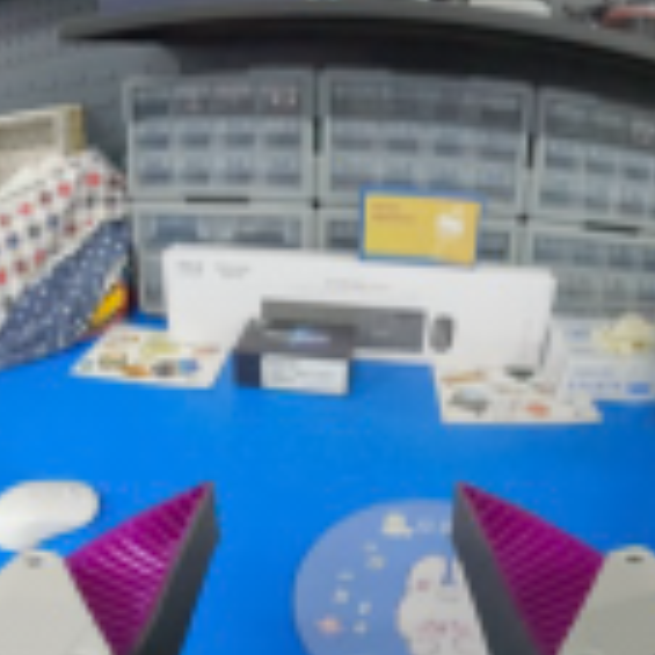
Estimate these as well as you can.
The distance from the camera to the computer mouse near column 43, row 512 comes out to 375 mm.
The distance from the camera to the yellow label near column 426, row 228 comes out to 612 mm.
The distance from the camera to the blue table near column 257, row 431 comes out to 551 mm.
